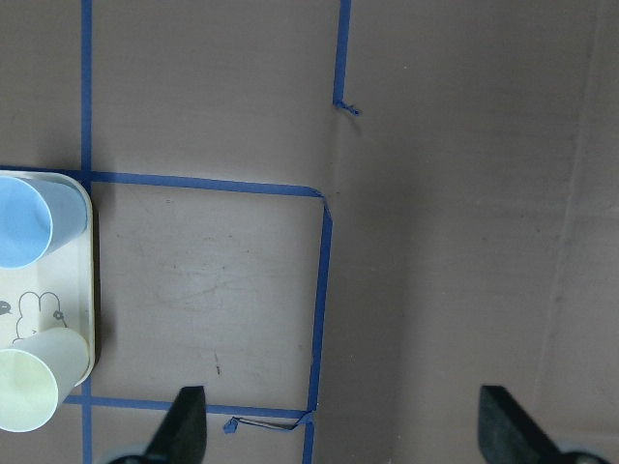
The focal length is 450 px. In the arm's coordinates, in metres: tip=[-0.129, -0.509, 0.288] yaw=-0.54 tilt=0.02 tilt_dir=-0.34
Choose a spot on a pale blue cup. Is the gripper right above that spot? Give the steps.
Pale blue cup: at (29, 217)
Going straight down, the gripper lands at: (321, 258)
Offset right in the picture ≈ -0.286 m
Offset up in the picture ≈ 0.049 m
Picture right, in the arm's axes = (cos(yaw), sin(yaw)) = (cos(-0.54), sin(-0.54)) = (0.858, -0.514)
Picture up, in the arm's axes = (-sin(yaw), cos(yaw)) = (0.514, 0.858)
Move = offset right × picture right + offset up × picture up = -0.286 × (0.858, -0.514) + 0.049 × (0.514, 0.858) = (-0.220, 0.189) m
New position = tip + move = (-0.129, -0.509) + (-0.220, 0.189) = (-0.349, -0.320) m
Distance to move = √((-0.220)² + 0.189²) = 0.290 m
Lined up (within 0.02 m)? 0.290 ≥ 0.02, so no
